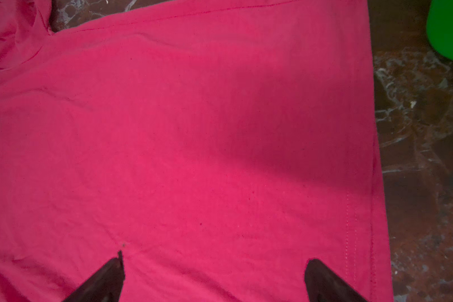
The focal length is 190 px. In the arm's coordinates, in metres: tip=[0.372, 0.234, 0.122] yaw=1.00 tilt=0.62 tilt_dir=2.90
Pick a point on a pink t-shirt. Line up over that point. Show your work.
Pink t-shirt: at (169, 133)
Going straight down, the gripper lands at: (233, 221)
Gap right in the picture ≈ -0.074 m
Gap up in the picture ≈ 0.093 m
Picture right, in the arm's axes = (cos(yaw), sin(yaw)) = (cos(1.00), sin(1.00)) = (0.540, 0.841)
Picture up, in the arm's axes = (-sin(yaw), cos(yaw)) = (-0.841, 0.540)
Move = gap right × picture right + gap up × picture up = -0.074 × (0.540, 0.841) + 0.093 × (-0.841, 0.540) = (-0.118, -0.012) m
Target = tip + move = (0.372, 0.234) + (-0.118, -0.012) = (0.254, 0.222) m
Distance to move = √((-0.118)² + (-0.012)²) = 0.119 m
Lined up already (within 0.02 m)? 0.119 ≥ 0.02, so no
